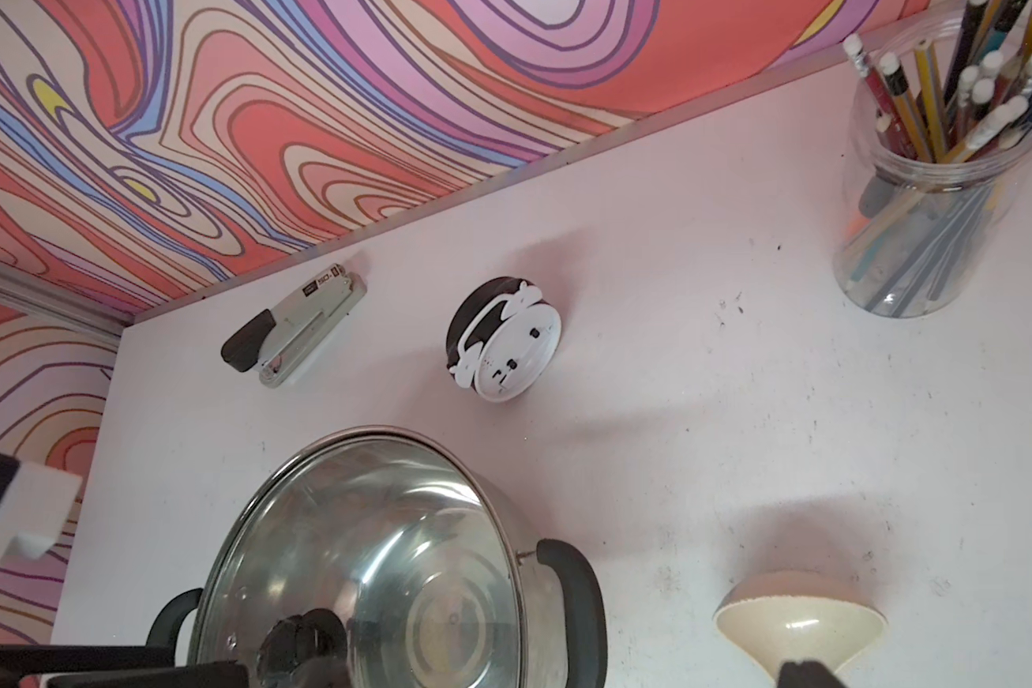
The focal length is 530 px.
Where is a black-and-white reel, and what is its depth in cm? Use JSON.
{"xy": [507, 326], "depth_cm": 38.8}
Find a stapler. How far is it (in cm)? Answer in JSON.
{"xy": [286, 329], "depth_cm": 55.1}
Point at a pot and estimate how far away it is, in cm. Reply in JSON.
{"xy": [380, 560], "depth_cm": 46.6}
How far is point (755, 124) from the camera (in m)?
0.453
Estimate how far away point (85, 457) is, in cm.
71.3
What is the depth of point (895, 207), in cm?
27.9
